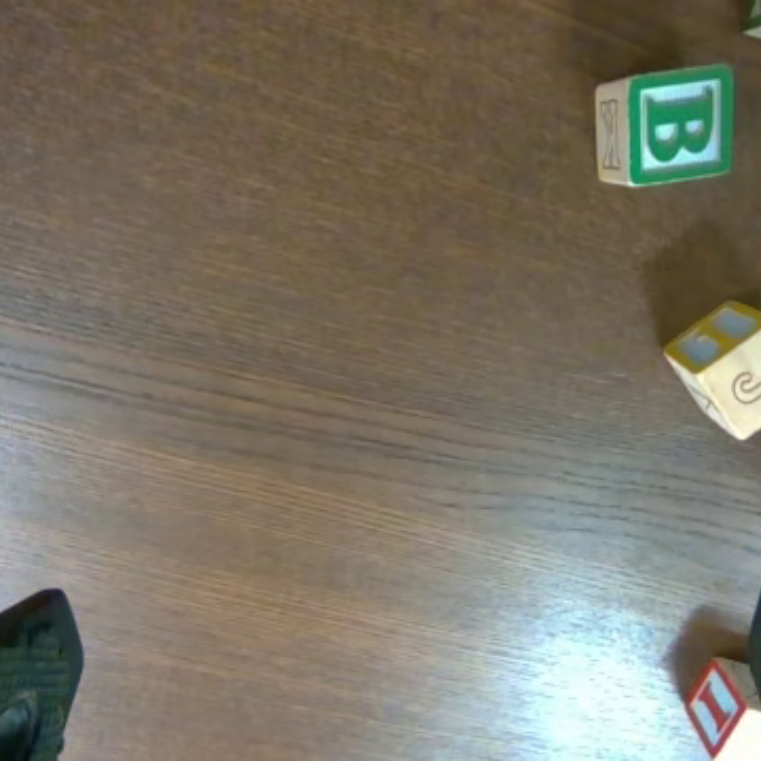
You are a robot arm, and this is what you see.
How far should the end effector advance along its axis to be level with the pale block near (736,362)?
12.8 centimetres.
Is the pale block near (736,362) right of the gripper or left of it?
Right.
